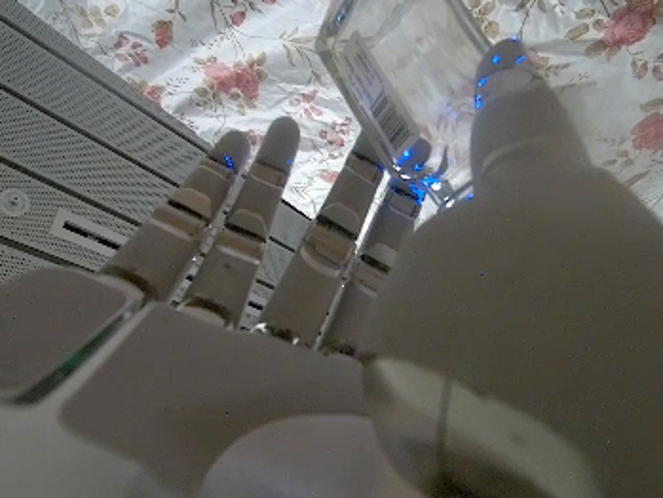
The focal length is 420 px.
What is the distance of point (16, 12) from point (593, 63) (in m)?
1.61

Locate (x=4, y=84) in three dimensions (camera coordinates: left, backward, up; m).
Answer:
(0.985, -1.249, 0.459)

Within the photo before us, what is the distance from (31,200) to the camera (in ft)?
4.07

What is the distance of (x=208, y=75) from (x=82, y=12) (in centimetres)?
19.2

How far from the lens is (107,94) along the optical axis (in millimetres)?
1445

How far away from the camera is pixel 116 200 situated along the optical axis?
4.595 feet

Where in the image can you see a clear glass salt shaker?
(397,50)

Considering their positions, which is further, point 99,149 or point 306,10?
point 99,149

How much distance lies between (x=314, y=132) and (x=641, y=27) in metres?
0.47

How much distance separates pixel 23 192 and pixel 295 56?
3.427 ft

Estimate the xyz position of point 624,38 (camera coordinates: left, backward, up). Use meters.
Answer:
(-0.377, -0.538, 0.251)

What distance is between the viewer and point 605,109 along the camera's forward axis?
62.1 centimetres

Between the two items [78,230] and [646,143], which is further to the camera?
[78,230]

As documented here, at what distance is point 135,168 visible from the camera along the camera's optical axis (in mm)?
1459

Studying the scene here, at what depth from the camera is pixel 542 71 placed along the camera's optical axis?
0.59 meters

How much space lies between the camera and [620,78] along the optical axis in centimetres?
58.2

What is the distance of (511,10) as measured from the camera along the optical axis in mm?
535

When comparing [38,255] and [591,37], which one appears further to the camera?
[38,255]
